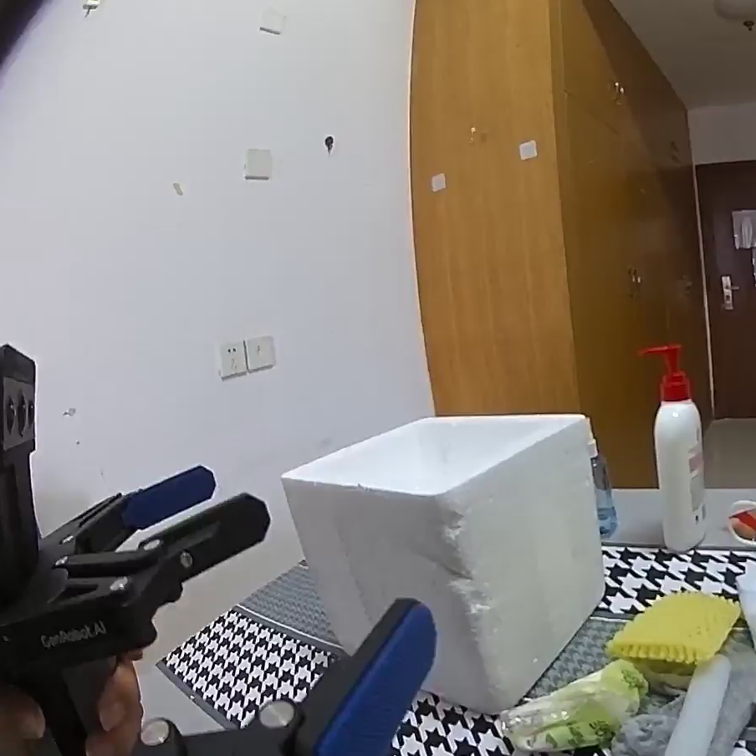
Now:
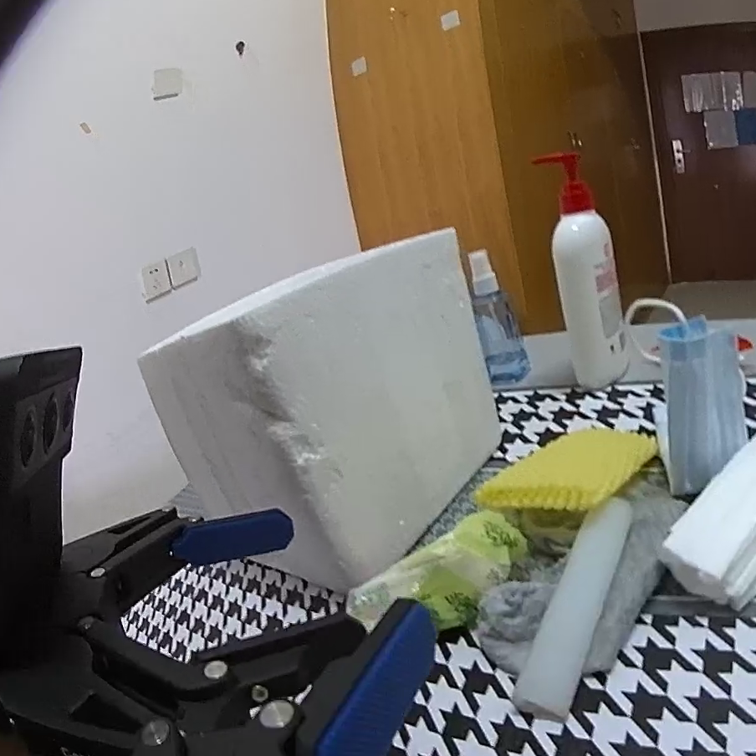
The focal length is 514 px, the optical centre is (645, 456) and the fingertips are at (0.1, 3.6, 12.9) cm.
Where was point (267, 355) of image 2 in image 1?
[459, 526]
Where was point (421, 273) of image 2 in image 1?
[563, 458]
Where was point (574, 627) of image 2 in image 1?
[692, 749]
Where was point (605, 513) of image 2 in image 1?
[711, 666]
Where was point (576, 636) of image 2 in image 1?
[694, 755]
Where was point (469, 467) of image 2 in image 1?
[582, 615]
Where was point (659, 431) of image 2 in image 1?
[743, 598]
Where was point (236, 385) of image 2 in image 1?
[423, 544]
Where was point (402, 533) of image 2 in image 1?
[535, 667]
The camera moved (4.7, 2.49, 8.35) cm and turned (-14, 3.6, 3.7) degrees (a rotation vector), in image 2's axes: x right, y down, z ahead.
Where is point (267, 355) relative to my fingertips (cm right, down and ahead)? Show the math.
Match in image 1: (459, 526)
Lens distortion: too large to triangulate
Depth ≈ 17.5 cm
Right of the camera ≈ -16.4 cm
Down from the camera ≈ -4.4 cm
From the fingertips = (right, down, depth) - fingertips = (-16.4, -4.4, 17.5) - (0.1, 3.6, 12.9) = (-16.5, -8.0, 4.6) cm
Between the fingers? no
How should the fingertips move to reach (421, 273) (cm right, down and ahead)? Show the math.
Match in image 1: (563, 458)
Lens distortion: too large to triangulate
Depth ≈ 26.8 cm
Right of the camera ≈ -13.2 cm
Down from the camera ≈ -10.8 cm
From the fingertips = (right, down, depth) - fingertips = (-13.2, -10.8, 26.8) - (0.1, 3.6, 12.9) = (-13.3, -14.4, 13.9) cm
Between the fingers? no
